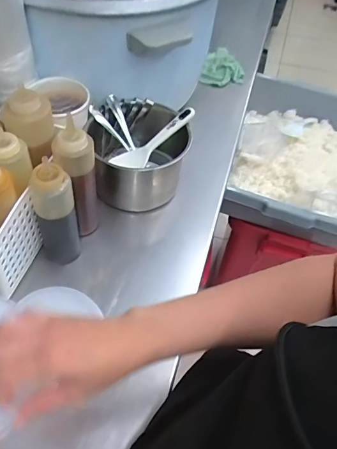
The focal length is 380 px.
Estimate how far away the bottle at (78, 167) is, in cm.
56.5
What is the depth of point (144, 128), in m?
0.608
